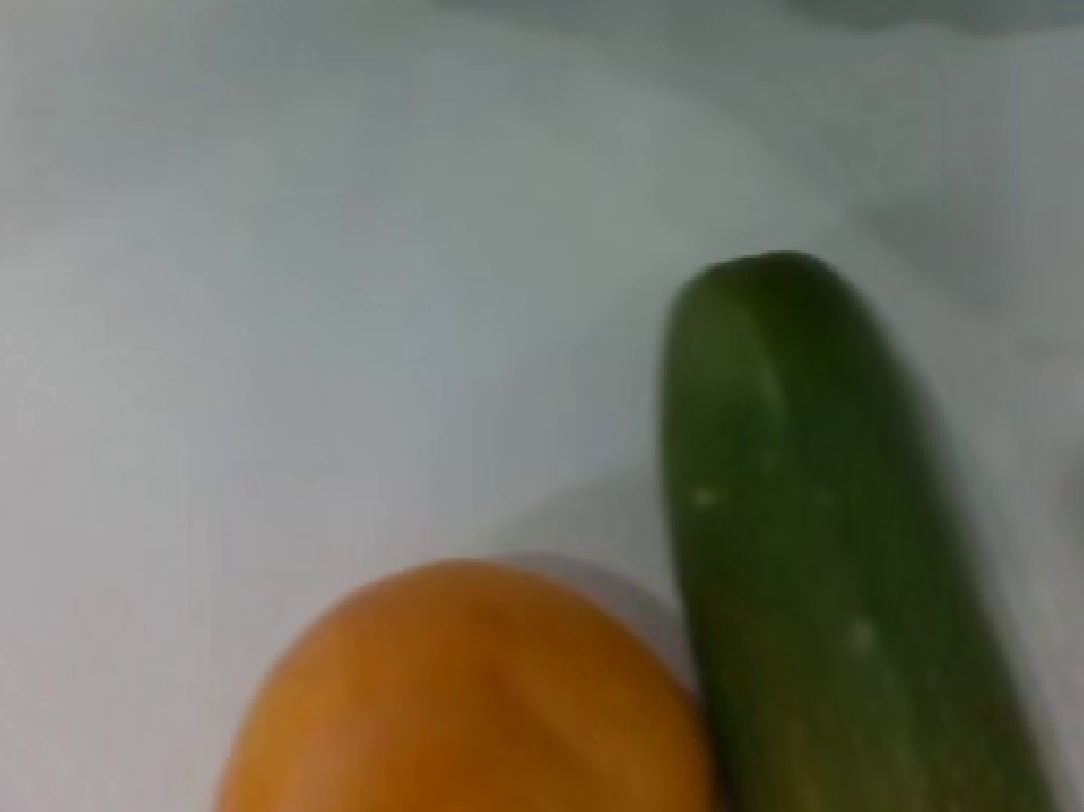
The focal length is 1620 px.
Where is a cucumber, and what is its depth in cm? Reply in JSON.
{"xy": [872, 721], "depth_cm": 23.5}
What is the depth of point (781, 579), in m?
0.245
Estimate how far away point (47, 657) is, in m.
0.309
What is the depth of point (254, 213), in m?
0.335
